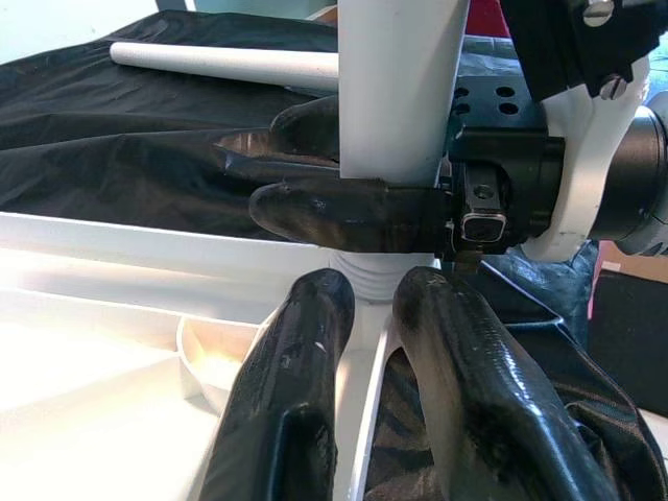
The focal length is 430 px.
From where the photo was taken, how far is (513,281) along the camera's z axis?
0.25m

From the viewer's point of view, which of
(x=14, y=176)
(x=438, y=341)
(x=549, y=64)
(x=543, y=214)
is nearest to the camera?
(x=438, y=341)

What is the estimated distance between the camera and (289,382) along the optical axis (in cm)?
6.2

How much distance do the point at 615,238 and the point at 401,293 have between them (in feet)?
0.35

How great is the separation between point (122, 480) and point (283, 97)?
34.8 centimetres

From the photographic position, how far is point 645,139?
137 millimetres

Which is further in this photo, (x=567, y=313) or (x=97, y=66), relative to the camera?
(x=97, y=66)

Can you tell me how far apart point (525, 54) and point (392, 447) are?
0.483 feet

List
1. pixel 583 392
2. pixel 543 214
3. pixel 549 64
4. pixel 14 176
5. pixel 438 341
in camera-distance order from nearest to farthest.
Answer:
pixel 438 341 < pixel 549 64 < pixel 543 214 < pixel 583 392 < pixel 14 176

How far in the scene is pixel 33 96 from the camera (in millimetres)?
421

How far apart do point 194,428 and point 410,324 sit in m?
0.12

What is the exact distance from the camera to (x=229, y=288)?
22.2 centimetres

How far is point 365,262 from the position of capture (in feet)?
0.55

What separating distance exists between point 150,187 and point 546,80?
10.41 inches

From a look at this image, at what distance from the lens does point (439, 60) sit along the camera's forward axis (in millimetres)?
125

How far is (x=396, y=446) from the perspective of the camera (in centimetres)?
17.1

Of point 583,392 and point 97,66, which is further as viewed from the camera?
point 97,66

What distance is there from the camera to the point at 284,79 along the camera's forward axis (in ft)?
1.38

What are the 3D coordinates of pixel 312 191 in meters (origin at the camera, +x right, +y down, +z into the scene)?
(-0.009, -0.020, 0.149)

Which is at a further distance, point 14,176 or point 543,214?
point 14,176

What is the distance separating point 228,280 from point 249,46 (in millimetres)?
382

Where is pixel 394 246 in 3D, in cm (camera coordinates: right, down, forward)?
(1.9, -0.1, 14.9)

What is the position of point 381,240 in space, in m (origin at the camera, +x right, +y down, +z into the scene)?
(0.015, -0.003, 0.147)
